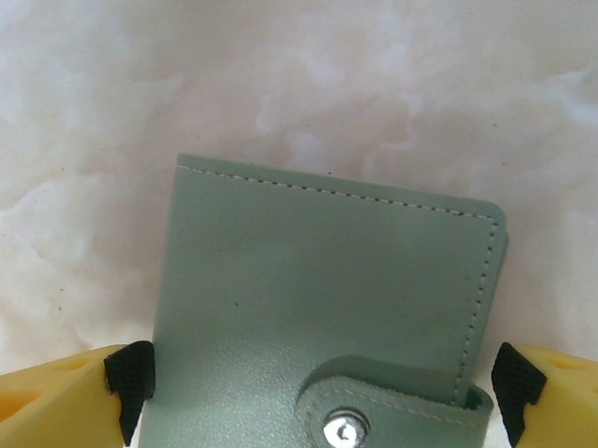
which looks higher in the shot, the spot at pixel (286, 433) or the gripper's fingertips The gripper's fingertips.
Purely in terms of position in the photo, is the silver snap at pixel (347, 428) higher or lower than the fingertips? Lower.
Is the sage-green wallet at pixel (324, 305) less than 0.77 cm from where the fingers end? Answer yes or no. No
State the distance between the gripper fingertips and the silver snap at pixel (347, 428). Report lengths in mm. Approximately 15 mm.
